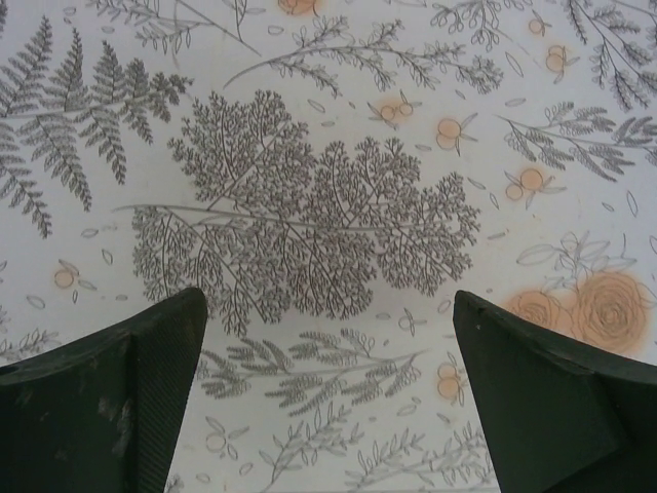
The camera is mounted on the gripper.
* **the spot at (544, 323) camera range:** 19.3 centimetres
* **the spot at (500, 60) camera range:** 19.4 centimetres
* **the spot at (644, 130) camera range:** 20.3 centimetres
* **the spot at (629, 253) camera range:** 20.0 centimetres
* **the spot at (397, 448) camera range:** 18.3 centimetres
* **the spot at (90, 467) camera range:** 8.0 centimetres
